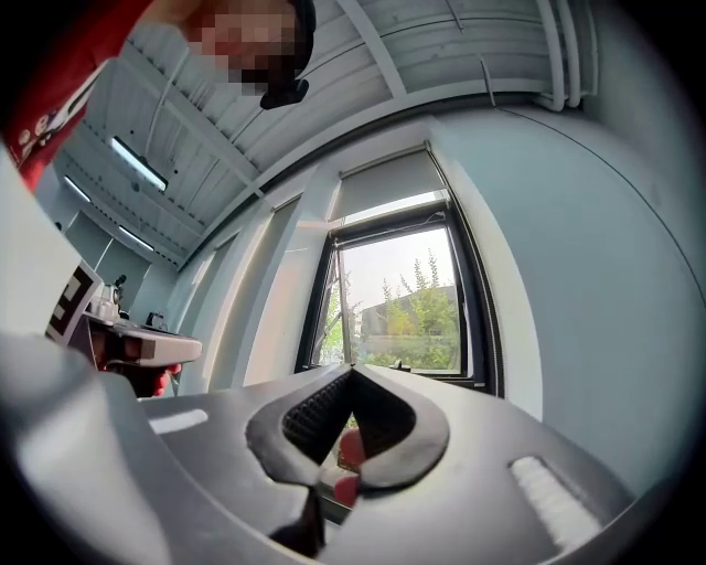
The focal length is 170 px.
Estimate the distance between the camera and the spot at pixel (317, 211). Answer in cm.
~96.8 centimetres.
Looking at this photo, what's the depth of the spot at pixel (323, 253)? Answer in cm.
~97.9 centimetres.
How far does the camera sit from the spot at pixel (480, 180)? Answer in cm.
~40.1 centimetres.
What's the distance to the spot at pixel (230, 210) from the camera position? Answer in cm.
~191.8 centimetres.
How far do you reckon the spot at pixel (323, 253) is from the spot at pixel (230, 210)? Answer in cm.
~196.4 centimetres.
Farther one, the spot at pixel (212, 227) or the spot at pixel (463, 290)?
The spot at pixel (212, 227).
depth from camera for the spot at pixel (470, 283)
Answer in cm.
~53.3 centimetres.
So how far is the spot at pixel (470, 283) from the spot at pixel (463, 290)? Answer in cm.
~3.7 centimetres.
